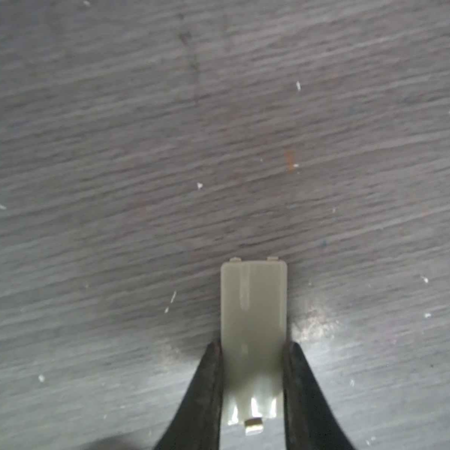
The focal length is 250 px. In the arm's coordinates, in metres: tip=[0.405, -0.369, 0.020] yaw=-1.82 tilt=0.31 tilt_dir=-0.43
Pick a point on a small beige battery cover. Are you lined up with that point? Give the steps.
Small beige battery cover: at (253, 312)
Going straight down, the gripper lands at: (248, 360)
Offset right in the picture: about 0.002 m
Offset up in the picture: about 0.020 m
Picture right, in the arm's axes = (cos(yaw), sin(yaw)) = (cos(-1.82), sin(-1.82)) = (-0.247, -0.969)
Picture up, in the arm's axes = (-sin(yaw), cos(yaw)) = (0.969, -0.247)
Move = offset right * picture right + offset up * picture up = 0.002 * (-0.247, -0.969) + 0.020 * (0.969, -0.247) = (0.019, -0.007) m
Goal = tip + move = (0.405, -0.369) + (0.019, -0.007) = (0.424, -0.376) m
Distance to move = sqrt(0.019^2 + (-0.007)^2) = 0.02025 m
Lined up (within 0.02 m)? 0.02025 >= 0.02, so no
